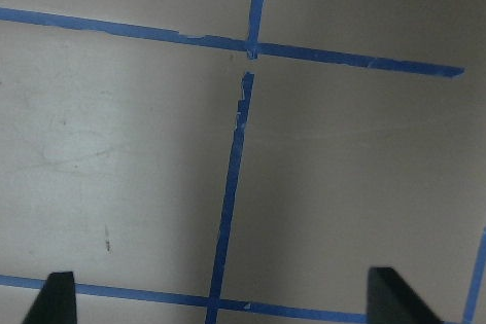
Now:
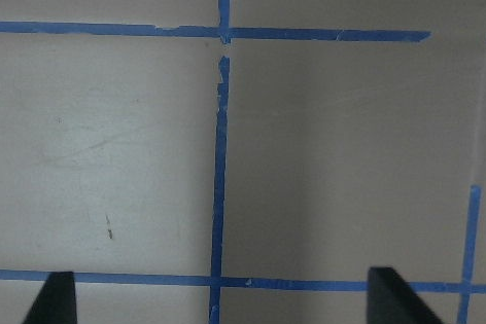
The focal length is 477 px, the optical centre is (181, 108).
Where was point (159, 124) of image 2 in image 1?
[171, 137]
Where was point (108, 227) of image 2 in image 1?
[106, 239]
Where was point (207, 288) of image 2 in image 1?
[204, 309]
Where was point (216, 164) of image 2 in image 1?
[228, 183]
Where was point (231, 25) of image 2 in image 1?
[259, 40]
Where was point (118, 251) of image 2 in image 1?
[115, 264]
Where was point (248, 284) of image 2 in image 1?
[247, 308]
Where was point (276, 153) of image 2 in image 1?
[291, 178]
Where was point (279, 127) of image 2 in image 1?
[298, 151]
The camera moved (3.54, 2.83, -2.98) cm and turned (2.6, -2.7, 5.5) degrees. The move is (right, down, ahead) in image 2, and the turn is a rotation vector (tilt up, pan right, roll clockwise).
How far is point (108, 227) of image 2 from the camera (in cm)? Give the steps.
In image 1: (106, 239)
Lens distortion: small
With the camera's turn undone = (106, 239) rotated by (-2.6, 2.7, -5.5) degrees = (142, 267)
Shift in y = 267 - 227 = 40 px
Pixels from centre = 267 - 108 = 159 px
Depth = (focal length * move down - pixels from centre * move ahead) / shift = (477 * 2.83 - 159 * (-2.98)) / 40 = (1349.91 - (-473.82)) / 40 = 1823.73 / 40 = 45.6 cm
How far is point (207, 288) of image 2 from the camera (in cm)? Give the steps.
In image 1: (204, 309)
Lens distortion: small
With the camera's turn undone = (204, 309) rotated by (-2.6, 2.7, -5.5) degrees = (248, 332)
Shift in y = 332 - 288 = 44 px
Pixels from centre = 332 - 108 = 224 px
Depth = (focal length * move down - pixels from centre * move ahead) / shift = (477 * 2.83 - 224 * (-2.98)) / 44 = (1349.91 - (-667.52)) / 44 = 2017.43 / 44 = 45.9 cm
